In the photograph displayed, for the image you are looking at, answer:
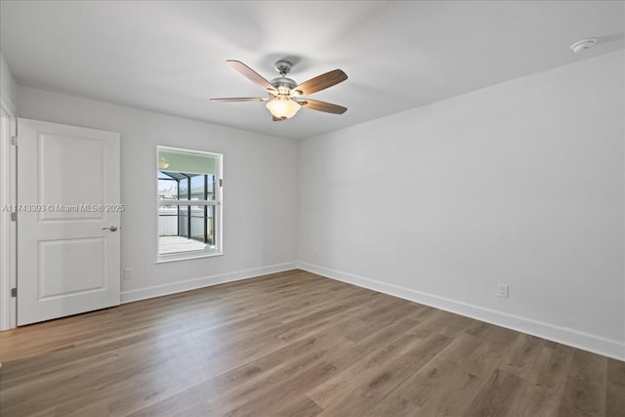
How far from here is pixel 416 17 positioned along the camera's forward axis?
183cm

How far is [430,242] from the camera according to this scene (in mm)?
3406

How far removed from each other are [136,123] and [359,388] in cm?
384

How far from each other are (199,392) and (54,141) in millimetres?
3019

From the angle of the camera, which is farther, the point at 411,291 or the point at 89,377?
the point at 411,291

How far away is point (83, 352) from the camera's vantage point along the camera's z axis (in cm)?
228

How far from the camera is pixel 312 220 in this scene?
5.04 meters

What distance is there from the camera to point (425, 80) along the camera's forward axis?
2.76 m

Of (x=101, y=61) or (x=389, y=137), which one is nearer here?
(x=101, y=61)

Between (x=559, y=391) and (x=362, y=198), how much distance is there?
287 centimetres

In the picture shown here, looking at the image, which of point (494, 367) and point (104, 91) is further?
point (104, 91)

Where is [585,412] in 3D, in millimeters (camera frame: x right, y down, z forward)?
(1652, 1235, 1665)

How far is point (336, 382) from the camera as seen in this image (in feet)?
6.27

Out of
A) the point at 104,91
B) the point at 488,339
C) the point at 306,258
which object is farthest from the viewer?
the point at 306,258

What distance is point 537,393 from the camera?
1.83 meters

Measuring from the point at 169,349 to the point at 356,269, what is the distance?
2.73 meters

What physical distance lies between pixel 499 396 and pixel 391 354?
74cm

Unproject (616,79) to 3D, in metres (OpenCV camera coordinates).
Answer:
(2.47, -1.05, 2.24)

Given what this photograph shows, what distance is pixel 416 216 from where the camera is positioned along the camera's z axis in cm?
354

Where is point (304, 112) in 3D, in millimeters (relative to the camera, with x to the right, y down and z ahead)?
(-111, -1278, 3674)

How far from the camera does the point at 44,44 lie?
2.15 meters

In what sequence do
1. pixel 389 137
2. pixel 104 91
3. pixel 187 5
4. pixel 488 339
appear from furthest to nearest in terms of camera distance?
pixel 389 137
pixel 104 91
pixel 488 339
pixel 187 5

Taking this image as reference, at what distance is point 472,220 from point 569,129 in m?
1.15
